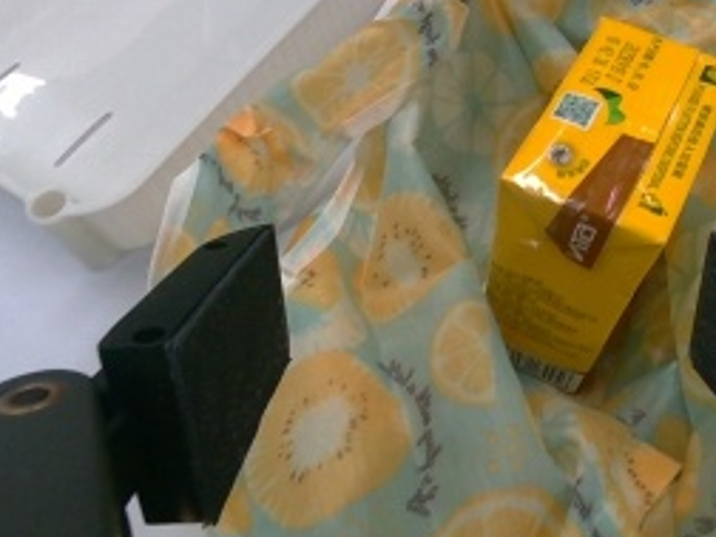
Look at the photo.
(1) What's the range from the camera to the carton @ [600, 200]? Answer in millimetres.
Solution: About 132 millimeters from the camera.
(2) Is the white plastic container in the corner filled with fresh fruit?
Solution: No, no fresh fruit can be seen in the white plastic container.
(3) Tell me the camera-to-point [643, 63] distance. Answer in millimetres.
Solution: Point [643, 63] sits about 149 millimeters away.
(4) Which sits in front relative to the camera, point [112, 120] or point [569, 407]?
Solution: Point [569, 407] is closer to the camera.
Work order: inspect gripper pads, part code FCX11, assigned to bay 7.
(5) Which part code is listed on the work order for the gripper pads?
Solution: The part code listed is FCX11.
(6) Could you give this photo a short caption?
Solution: A yellow carton rests on a crinkled fruit-print sheet between black gripper fingers.
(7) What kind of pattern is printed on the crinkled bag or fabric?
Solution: Fruit slices with handwritten-style lettering
